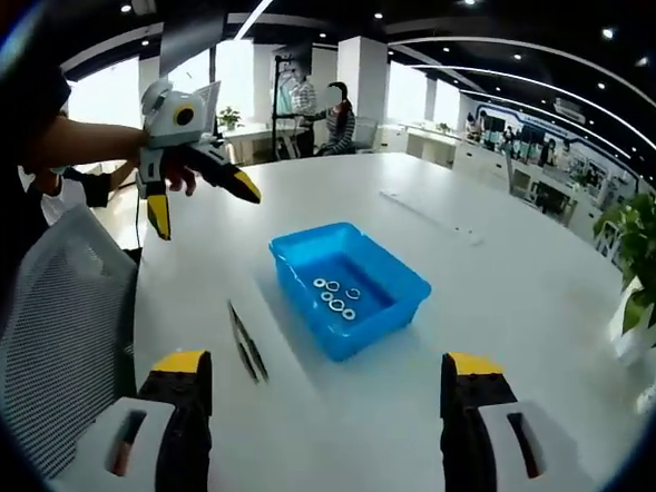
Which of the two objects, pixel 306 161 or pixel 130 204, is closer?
pixel 306 161

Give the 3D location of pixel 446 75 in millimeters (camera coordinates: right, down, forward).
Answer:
(3092, -4531, 4397)

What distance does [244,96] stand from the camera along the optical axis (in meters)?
3.29

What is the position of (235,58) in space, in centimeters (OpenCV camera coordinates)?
(-160.8, -326.9, 287.9)

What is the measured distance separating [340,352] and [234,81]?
173.74 inches

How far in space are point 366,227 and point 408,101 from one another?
5.45 meters

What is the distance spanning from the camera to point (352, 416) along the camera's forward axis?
0.16m

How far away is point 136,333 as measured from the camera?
0.20 metres

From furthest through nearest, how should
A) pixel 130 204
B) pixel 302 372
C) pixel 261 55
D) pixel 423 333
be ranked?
pixel 261 55
pixel 130 204
pixel 423 333
pixel 302 372

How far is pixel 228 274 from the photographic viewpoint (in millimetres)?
311

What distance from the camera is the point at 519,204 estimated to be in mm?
696

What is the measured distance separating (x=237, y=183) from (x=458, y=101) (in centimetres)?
715.7

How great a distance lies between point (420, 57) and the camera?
151.04 inches

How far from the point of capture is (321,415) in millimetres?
161

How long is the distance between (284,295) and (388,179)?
0.57 m

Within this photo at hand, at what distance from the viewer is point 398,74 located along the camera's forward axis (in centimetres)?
397.7

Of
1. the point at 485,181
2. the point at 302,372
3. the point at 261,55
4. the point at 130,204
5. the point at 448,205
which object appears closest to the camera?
the point at 302,372

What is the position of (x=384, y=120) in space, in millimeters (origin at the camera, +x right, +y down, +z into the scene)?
(1163, -2588, 4265)

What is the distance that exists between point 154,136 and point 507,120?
22.791 ft

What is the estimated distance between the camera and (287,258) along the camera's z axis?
0.31 m

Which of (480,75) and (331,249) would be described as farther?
(480,75)

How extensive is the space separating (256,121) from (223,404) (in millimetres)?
4322

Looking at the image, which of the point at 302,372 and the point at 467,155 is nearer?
the point at 302,372
